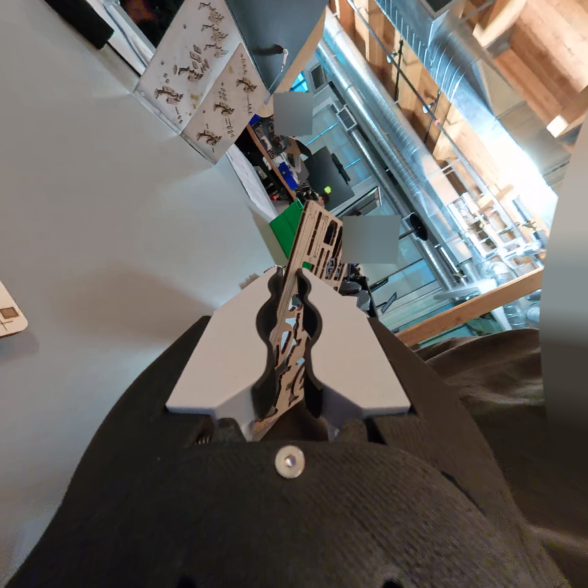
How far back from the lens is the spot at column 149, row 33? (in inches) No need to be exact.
Approximately 106in.
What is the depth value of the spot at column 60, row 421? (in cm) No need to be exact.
Somewhere near 10cm.
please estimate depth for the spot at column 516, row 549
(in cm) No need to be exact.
Looks like 4cm.
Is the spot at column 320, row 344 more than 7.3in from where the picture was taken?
No
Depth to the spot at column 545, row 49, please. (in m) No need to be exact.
I'd say 2.37m.
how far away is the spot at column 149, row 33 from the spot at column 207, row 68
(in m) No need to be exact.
I'd say 3.72m.
